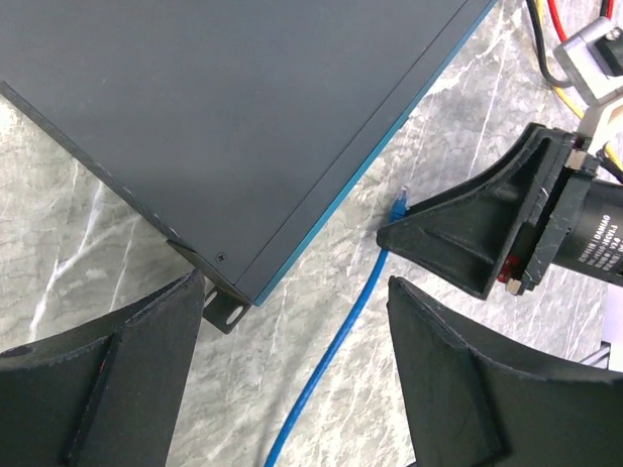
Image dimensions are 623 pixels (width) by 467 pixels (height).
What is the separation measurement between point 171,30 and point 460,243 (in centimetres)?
19.4

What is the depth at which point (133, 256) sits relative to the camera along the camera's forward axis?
204 mm

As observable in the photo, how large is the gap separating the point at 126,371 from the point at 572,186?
0.222 m

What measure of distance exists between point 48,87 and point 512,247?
245mm

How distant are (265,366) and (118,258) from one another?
0.389 feet

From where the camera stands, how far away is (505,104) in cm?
39.3

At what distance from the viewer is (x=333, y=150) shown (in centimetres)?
21.8

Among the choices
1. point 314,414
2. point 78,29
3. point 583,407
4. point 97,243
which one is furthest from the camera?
point 314,414

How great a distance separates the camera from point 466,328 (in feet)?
0.307

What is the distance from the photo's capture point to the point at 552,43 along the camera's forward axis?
1.425ft

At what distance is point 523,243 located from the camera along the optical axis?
236 millimetres

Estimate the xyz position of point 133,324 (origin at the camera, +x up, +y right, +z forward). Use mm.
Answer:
(-22, -42, 94)

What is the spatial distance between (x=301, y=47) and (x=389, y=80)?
0.064 meters

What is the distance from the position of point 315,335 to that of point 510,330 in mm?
290

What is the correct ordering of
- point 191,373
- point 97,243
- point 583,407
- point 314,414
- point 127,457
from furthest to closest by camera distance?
point 314,414 → point 191,373 → point 97,243 → point 127,457 → point 583,407

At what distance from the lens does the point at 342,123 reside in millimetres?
219

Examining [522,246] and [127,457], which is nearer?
[127,457]

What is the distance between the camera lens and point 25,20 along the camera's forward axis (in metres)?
0.133

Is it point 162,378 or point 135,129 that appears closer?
point 162,378

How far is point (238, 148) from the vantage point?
0.185 meters

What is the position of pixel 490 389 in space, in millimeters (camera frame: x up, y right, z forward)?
(-26, 30, 65)

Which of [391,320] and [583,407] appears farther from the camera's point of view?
[391,320]

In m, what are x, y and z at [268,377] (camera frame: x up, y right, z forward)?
(-0.097, -0.029, 0.264)
